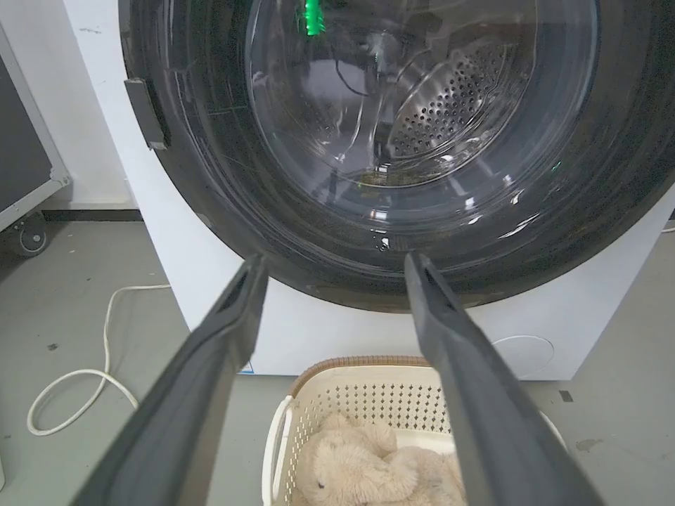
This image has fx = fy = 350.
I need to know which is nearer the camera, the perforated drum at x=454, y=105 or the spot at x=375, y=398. perforated drum at x=454, y=105
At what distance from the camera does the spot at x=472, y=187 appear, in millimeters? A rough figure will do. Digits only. 375
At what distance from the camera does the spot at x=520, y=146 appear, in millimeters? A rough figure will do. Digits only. 349
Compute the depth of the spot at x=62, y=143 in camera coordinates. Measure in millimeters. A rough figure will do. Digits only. 951
